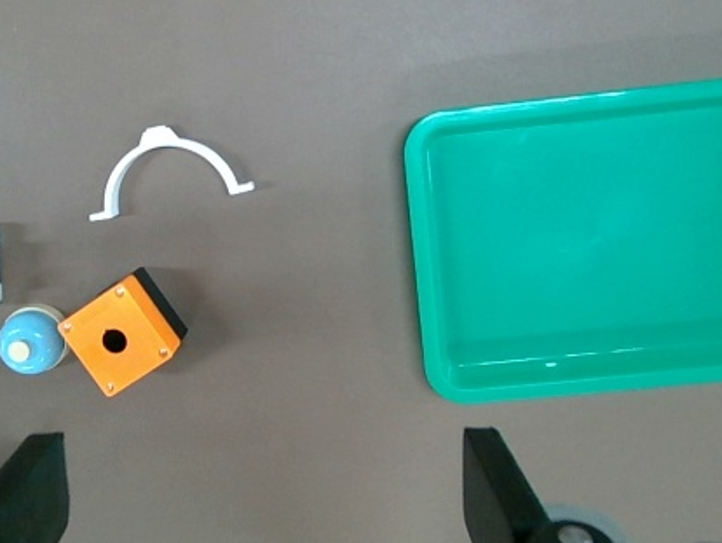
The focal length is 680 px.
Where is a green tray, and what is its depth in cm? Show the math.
Pixel: (609, 238)
Edge pixels: (599, 94), (627, 387)
Size in the image = √((627 - 599)² + (387 - 94)²) = 294 px
Actual size ≈ 26.2 cm
Distance from the camera = focal length × actual size / size in the image = 680 × 26.2 / 294 = 60.6 cm
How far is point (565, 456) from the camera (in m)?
0.637
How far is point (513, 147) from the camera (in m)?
0.600
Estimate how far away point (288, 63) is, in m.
0.599
